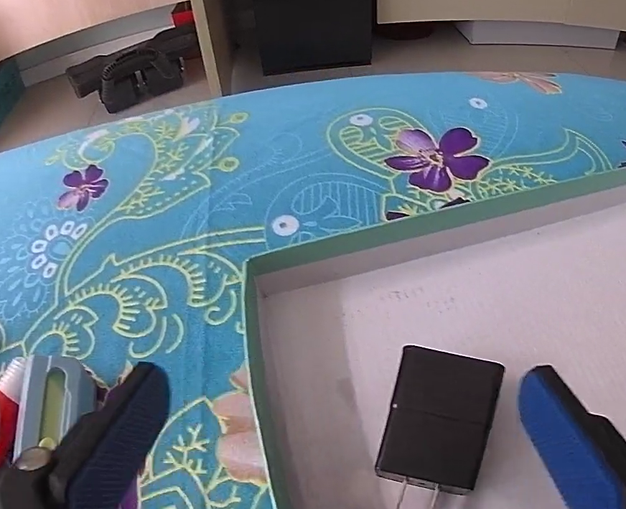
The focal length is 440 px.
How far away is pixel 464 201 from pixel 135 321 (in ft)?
0.658

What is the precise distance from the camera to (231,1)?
4.078ft

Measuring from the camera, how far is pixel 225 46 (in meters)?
1.046

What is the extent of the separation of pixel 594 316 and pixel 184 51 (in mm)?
1250

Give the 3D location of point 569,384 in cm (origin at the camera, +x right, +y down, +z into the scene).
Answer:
(11.8, 6.2, 17.4)

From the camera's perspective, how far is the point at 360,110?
306 mm

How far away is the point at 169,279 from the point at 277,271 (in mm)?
68

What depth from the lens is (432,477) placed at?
13.8 cm

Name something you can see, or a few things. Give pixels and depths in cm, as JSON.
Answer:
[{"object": "black charger", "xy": [438, 416], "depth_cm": 14.9}, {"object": "flowered blue counter", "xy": [161, 237], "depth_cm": 25.3}, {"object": "white tray", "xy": [584, 265], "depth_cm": 21.1}]

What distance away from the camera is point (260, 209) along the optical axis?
0.850 feet

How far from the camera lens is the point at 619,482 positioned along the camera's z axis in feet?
0.189

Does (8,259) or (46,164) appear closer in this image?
(8,259)

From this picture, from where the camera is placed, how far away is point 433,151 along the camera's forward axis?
10.88 inches

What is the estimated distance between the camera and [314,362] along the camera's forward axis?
0.199 metres

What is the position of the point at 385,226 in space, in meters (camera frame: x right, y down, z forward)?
(0.034, -0.013, 0.209)

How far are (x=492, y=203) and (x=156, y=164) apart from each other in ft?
0.724

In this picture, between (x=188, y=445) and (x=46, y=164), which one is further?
(x=46, y=164)

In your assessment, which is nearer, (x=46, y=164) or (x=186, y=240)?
(x=186, y=240)
